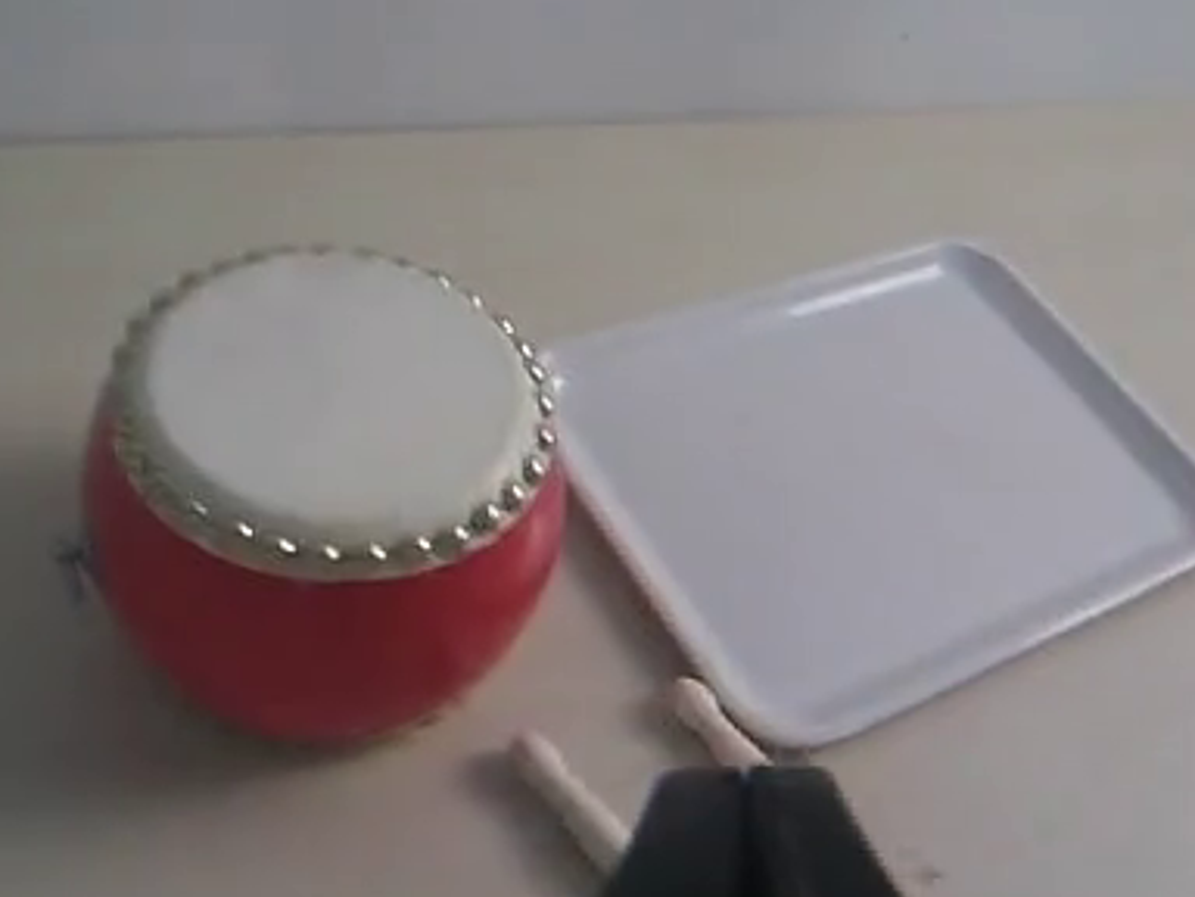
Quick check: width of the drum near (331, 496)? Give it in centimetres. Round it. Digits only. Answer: 13
